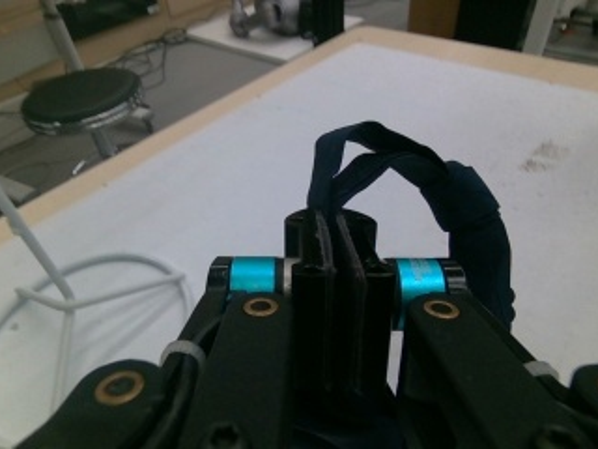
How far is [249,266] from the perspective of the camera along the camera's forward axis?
9.0cm

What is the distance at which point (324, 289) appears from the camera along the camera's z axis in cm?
8.2

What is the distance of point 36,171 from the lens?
1.61 m

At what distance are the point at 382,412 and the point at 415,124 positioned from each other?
0.36 m

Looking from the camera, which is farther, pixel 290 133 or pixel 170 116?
pixel 170 116

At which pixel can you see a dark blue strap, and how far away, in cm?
(451, 202), 11.6 cm

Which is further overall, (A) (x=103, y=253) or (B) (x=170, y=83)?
(B) (x=170, y=83)

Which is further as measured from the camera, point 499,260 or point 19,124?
point 19,124

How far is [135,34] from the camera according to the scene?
2468 mm

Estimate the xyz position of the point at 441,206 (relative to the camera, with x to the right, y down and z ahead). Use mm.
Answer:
(42, -5, 119)

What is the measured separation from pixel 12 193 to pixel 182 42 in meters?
1.63

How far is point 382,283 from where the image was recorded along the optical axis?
0.265 feet

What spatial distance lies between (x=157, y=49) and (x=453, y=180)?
9.238 ft

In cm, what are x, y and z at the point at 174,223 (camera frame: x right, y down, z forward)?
(-9.9, -0.1, 32.2)

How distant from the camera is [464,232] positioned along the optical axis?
11.4 cm

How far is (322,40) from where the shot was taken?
1388 mm

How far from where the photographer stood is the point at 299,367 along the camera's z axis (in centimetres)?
8.4
